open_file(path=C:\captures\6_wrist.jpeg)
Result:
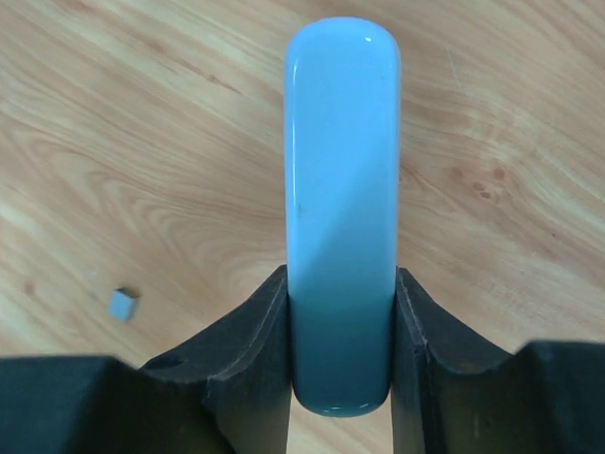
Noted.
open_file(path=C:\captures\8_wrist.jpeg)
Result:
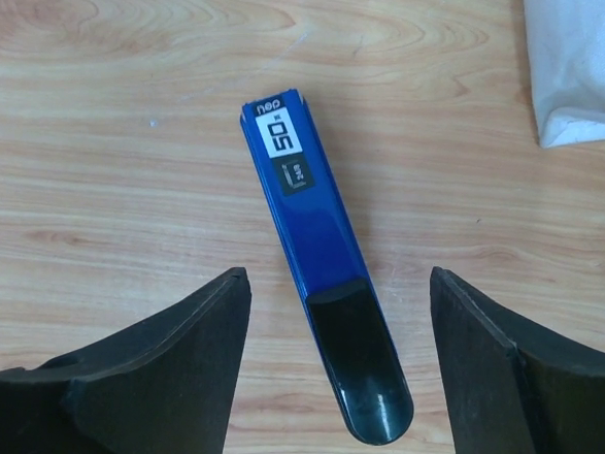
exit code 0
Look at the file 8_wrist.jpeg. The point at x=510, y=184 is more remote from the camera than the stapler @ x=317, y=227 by 4.4 centimeters.
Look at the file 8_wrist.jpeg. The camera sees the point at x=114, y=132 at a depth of 21.2 centimeters.
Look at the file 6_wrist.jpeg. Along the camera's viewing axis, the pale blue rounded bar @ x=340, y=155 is 10.8 centimeters out.
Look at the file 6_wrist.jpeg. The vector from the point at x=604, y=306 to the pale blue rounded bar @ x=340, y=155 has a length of 16.2 centimeters.
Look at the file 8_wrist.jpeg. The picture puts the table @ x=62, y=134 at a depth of 21.2 centimeters.
